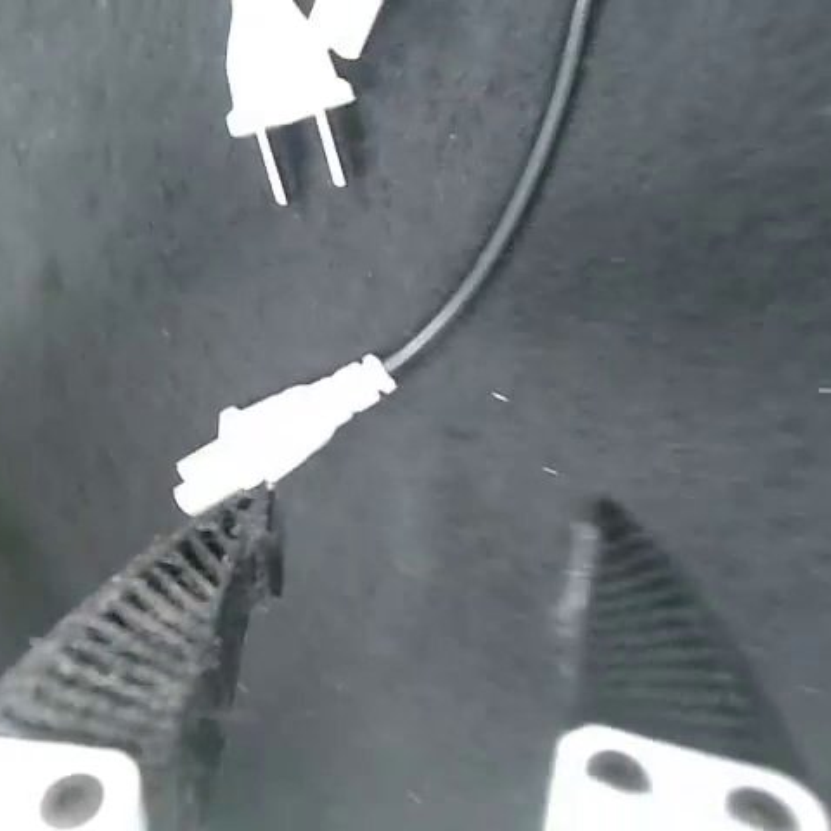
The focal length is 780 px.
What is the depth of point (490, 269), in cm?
16.4
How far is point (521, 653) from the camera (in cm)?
19.3
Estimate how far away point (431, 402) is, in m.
0.176
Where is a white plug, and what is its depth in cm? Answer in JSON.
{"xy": [265, 440], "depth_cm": 18.5}
